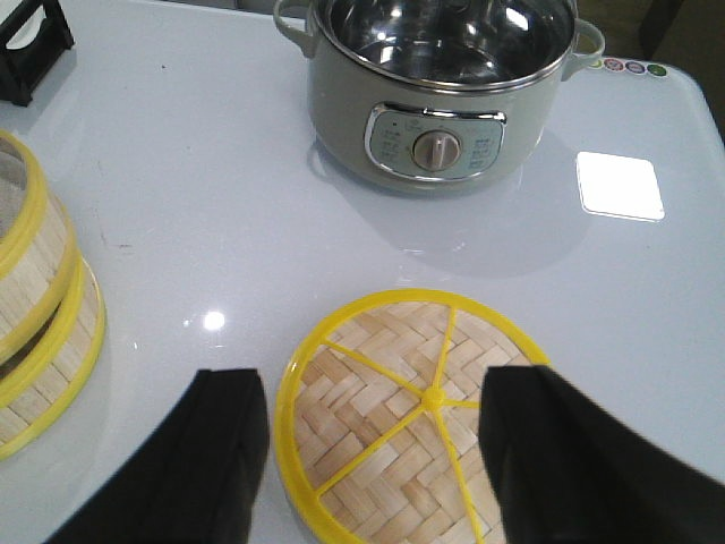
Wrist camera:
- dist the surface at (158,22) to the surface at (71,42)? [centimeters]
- about 10.7 cm
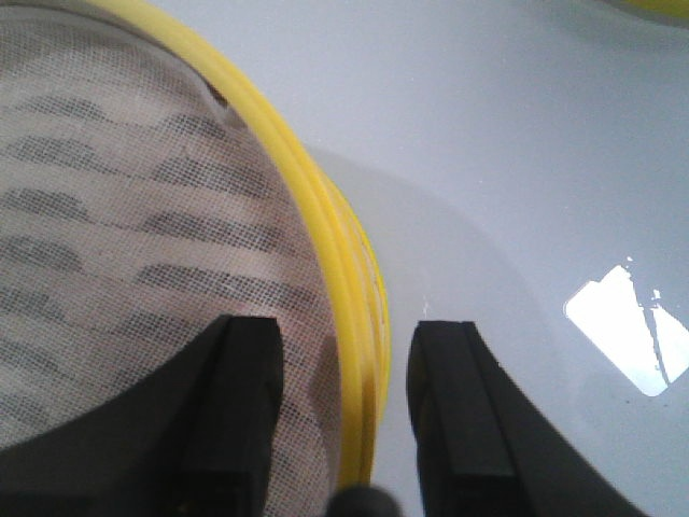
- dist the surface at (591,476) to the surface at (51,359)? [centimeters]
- about 14.3 cm
